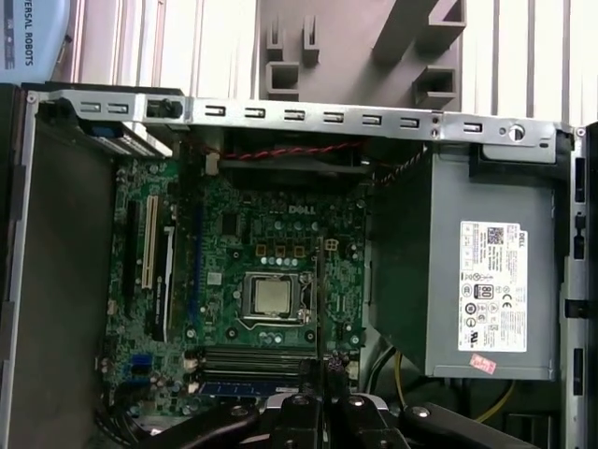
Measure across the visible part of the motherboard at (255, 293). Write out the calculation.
Physical size ~ 24.4 cm
Opposite edges: (109, 281), (361, 302)
Size in the image = sqrt((361 - 109)**2 + (302 - 281)**2) = 253 px
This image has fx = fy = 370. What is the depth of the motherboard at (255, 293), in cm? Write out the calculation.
Distance from the camera = focal length * physical size / size in the image = 370 * 24.4 / 253 = 35.7 cm
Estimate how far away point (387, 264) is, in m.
0.316
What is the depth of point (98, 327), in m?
0.334
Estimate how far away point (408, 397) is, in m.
0.369
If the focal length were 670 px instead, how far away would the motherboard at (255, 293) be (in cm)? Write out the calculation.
Distance from the camera = focal length * physical size / size in the image = 670 * 24.4 / 253 = 64.6 cm
